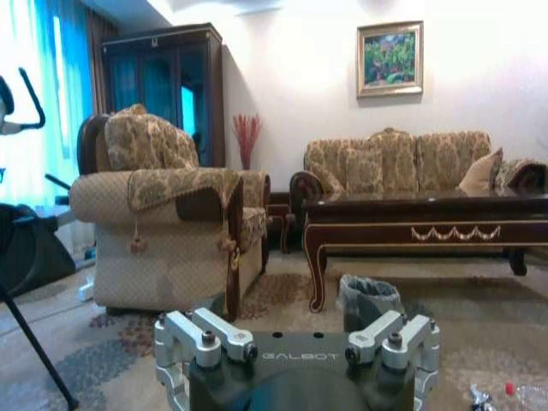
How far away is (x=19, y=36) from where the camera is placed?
286.9cm

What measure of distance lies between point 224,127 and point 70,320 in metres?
2.617

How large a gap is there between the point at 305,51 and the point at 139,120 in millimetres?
2469

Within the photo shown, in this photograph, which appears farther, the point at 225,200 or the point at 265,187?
the point at 265,187

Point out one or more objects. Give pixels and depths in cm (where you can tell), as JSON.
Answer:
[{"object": "bin", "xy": [368, 298]}, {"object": "table", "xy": [427, 232], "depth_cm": 155.2}]

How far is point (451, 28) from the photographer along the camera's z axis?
10.834 ft

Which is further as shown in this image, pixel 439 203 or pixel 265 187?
pixel 265 187

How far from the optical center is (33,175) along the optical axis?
300.7 cm

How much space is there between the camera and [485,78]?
326.5 centimetres

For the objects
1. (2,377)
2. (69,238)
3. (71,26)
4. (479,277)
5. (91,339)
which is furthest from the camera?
(71,26)

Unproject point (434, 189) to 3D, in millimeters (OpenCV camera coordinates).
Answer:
(1735, -132, 3072)

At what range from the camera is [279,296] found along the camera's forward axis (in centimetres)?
192.5

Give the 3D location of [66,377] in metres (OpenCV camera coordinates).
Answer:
(-0.919, 0.560, 1.194)

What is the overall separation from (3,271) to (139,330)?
1328 millimetres

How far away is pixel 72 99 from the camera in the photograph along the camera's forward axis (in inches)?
134.97

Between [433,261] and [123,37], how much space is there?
13.396ft

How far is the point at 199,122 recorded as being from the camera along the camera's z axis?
3592 mm

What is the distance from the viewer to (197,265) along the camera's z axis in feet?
5.218
